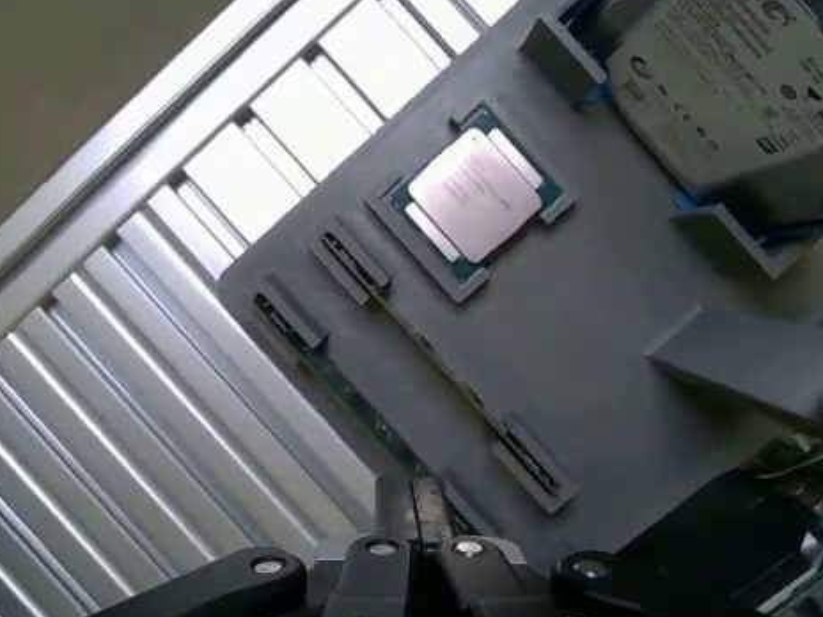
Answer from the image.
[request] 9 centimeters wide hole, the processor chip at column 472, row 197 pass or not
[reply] Yes
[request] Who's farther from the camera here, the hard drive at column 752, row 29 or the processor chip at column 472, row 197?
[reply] processor chip
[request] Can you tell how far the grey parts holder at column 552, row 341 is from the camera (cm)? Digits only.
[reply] 29.0
